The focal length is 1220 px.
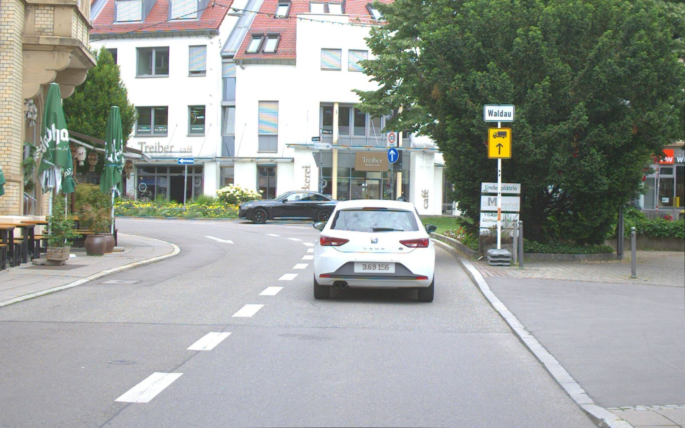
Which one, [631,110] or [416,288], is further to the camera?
[631,110]

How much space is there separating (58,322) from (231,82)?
52.3 meters

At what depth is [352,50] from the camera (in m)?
64.3

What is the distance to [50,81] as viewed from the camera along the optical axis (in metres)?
26.3

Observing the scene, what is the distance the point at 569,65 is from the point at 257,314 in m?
11.4

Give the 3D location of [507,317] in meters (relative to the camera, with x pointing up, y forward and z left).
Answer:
(-1.39, 15.88, -2.18)

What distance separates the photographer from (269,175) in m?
64.9

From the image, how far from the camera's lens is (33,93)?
26.2m

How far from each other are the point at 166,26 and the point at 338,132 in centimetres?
1545

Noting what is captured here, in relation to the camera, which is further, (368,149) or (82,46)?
(368,149)

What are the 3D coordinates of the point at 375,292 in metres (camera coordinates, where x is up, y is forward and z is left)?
(-1.13, 16.78, -0.48)

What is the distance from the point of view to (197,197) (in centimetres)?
5711

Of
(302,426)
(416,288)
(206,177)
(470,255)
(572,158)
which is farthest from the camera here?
(206,177)

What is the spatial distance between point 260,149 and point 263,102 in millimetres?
2533

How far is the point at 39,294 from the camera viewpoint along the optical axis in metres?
17.9

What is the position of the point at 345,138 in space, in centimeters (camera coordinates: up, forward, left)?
(370, 6439, -25)

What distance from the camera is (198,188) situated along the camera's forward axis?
6998cm

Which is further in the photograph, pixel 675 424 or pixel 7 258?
pixel 7 258

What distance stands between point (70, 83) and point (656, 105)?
13560 millimetres

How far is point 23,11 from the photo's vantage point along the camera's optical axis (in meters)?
25.1

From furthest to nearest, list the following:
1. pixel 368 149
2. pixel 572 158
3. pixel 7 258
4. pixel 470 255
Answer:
pixel 368 149, pixel 470 255, pixel 572 158, pixel 7 258

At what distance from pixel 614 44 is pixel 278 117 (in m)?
41.6

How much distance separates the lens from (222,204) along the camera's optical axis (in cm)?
5657
